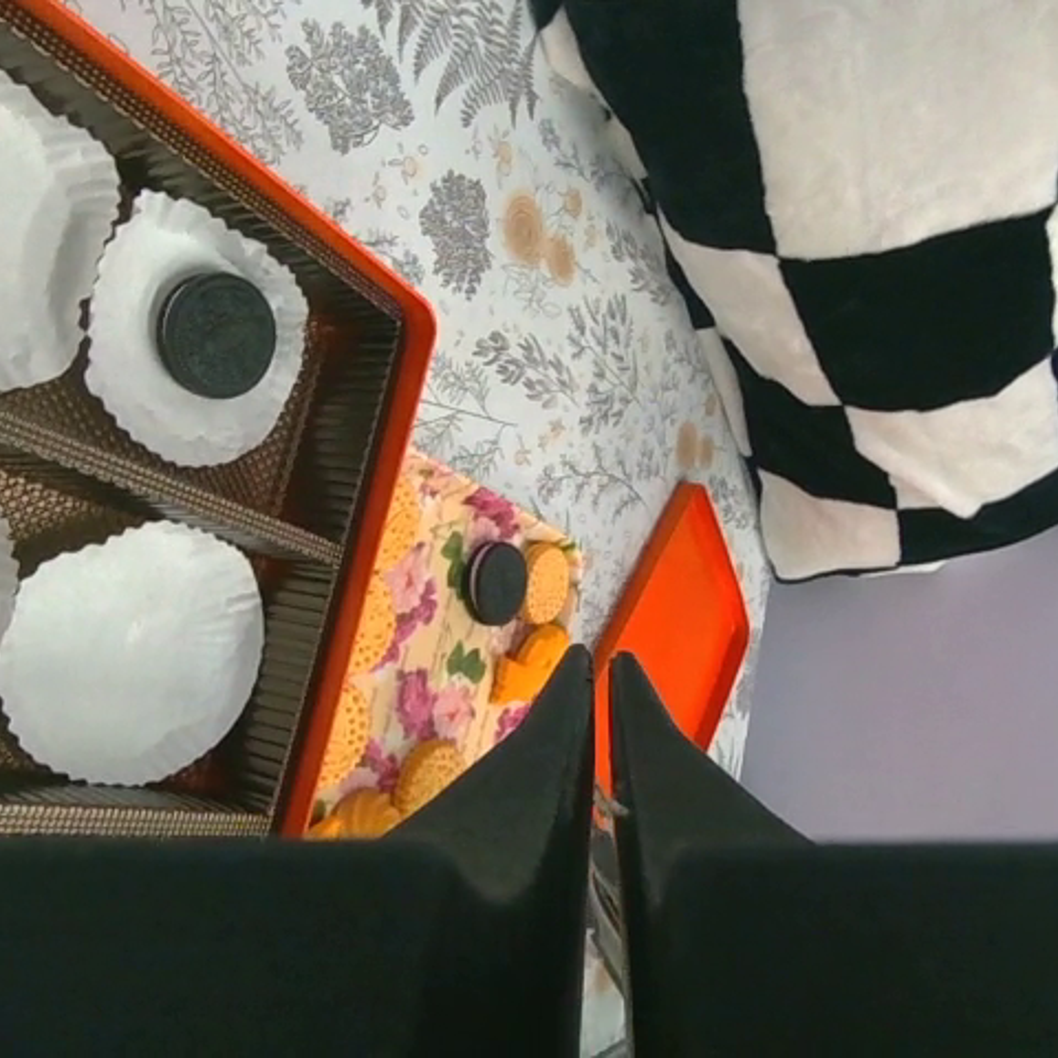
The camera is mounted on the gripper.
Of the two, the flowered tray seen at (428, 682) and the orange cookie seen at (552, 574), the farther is the orange cookie.
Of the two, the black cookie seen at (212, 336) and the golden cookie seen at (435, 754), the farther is the golden cookie.
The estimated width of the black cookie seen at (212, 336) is 4.5 cm.
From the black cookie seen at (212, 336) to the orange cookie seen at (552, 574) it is 26.5 cm.
